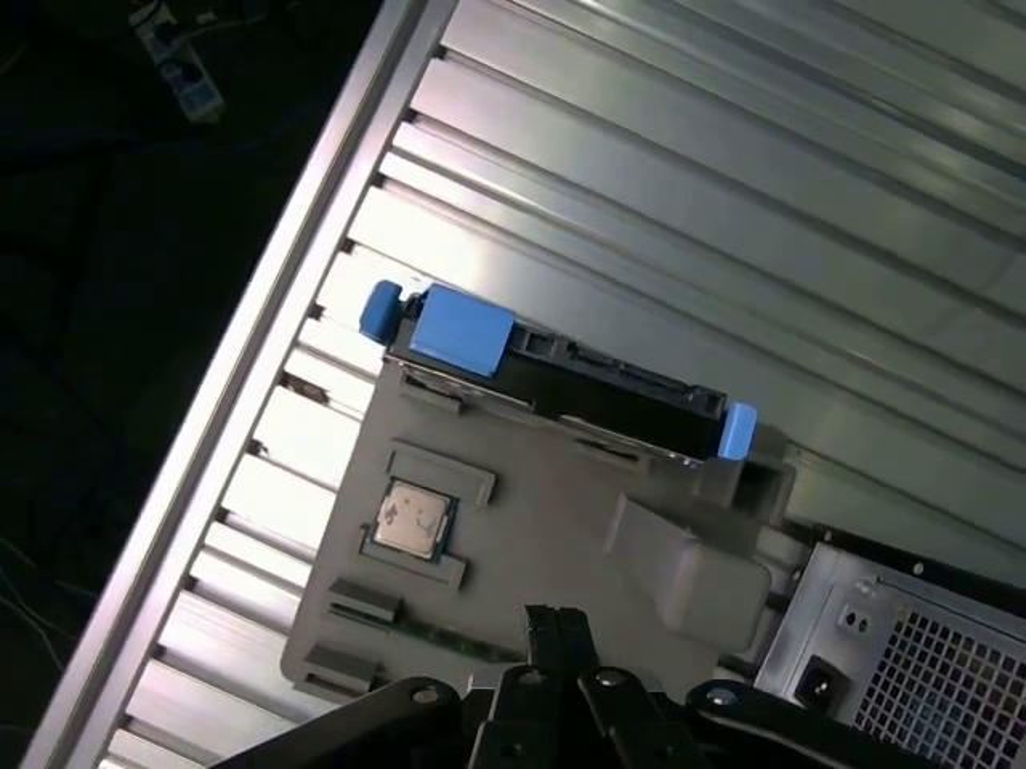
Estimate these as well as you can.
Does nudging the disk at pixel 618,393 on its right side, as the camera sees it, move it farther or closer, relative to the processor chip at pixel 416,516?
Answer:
closer
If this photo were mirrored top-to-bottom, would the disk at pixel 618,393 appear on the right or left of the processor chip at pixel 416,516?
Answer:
right
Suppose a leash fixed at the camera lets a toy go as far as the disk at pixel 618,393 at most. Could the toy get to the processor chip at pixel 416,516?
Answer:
no
